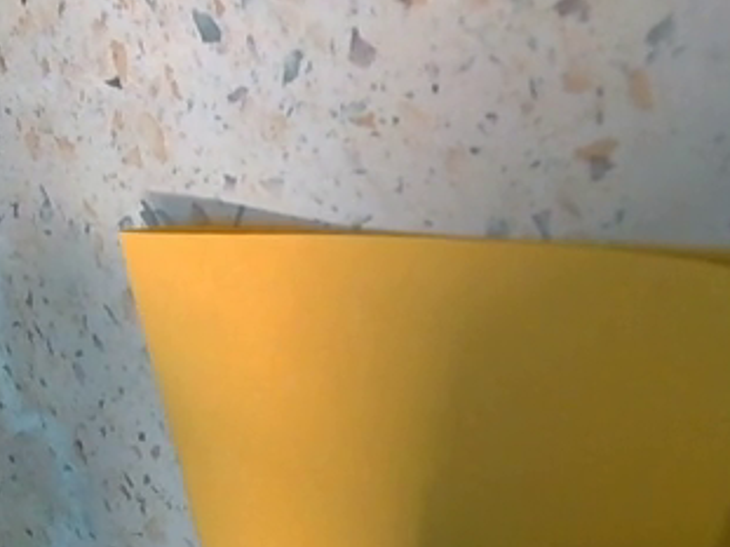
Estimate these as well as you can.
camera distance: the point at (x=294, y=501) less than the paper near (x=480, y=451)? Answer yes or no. no
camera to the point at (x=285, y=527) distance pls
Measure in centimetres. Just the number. 10.4
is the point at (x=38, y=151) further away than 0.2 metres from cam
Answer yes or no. no
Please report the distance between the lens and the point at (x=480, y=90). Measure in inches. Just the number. 2.7
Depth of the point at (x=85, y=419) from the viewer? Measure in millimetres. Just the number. 140
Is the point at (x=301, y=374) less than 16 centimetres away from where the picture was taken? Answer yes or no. yes
